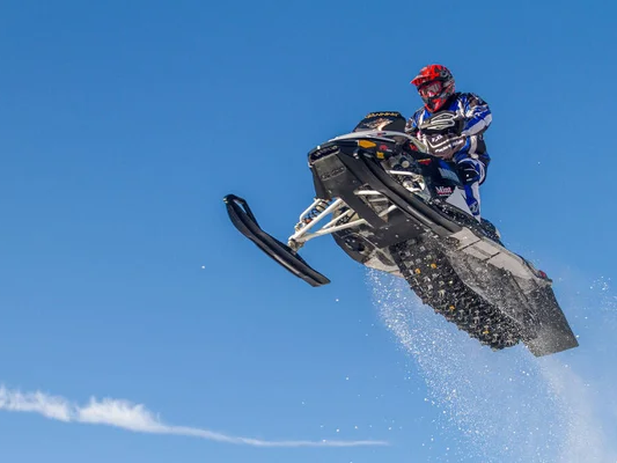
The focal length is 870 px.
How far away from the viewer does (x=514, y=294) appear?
1303cm

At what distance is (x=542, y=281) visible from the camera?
1319cm

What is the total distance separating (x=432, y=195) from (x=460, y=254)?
1.32m

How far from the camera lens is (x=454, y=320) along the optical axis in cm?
1276

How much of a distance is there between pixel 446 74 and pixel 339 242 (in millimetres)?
2850

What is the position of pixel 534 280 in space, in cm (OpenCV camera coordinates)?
(340, 74, 1313)

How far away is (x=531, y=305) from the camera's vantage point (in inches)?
526

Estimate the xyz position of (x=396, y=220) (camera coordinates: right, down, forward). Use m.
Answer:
(1.15, -0.14, 11.36)

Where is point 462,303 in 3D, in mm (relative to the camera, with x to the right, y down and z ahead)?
(2203, 1035, 12458)

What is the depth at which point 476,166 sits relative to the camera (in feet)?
40.4

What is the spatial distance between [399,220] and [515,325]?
314 cm

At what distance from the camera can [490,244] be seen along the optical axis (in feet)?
39.1

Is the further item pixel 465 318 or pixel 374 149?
pixel 465 318

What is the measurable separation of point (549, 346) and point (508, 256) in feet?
8.01

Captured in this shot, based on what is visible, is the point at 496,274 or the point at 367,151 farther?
the point at 496,274

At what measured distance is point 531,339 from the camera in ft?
45.0

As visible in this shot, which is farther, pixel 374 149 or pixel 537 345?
pixel 537 345

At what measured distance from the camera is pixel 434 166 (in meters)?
11.3

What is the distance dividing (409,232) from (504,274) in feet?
7.08

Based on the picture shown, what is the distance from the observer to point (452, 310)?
12520 mm

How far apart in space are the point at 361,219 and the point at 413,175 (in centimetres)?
130
